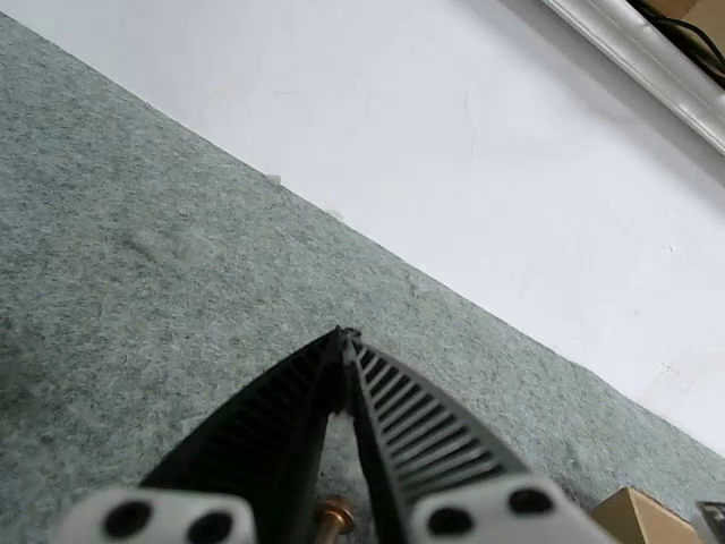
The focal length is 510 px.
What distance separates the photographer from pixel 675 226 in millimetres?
471

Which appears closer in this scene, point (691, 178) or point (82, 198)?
point (82, 198)

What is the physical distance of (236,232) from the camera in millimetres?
367

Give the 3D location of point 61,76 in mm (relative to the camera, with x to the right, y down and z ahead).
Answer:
(-223, -145, 380)

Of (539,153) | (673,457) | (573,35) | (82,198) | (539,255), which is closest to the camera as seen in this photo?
(82,198)

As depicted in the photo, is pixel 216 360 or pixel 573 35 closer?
pixel 216 360

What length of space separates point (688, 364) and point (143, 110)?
0.60 m

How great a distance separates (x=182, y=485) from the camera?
7.7 cm

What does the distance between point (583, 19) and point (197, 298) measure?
326mm

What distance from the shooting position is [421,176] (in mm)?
452

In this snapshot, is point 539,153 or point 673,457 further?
point 673,457

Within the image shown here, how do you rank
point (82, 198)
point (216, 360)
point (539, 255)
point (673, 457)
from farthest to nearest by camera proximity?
point (673, 457) → point (539, 255) → point (82, 198) → point (216, 360)

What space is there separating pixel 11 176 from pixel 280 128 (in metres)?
0.21

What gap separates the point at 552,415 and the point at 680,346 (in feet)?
0.67

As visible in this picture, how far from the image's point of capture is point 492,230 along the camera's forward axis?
0.48m

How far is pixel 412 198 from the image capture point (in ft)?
1.52

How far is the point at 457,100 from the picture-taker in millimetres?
416

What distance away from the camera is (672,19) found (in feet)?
1.20

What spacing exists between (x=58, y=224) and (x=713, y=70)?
454mm

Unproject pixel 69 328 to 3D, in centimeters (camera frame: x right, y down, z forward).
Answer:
(-13.5, 2.6, 23.7)

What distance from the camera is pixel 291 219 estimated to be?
427mm

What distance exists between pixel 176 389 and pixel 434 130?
295 mm

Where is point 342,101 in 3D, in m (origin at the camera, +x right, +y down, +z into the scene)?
(-0.015, -0.141, 0.420)
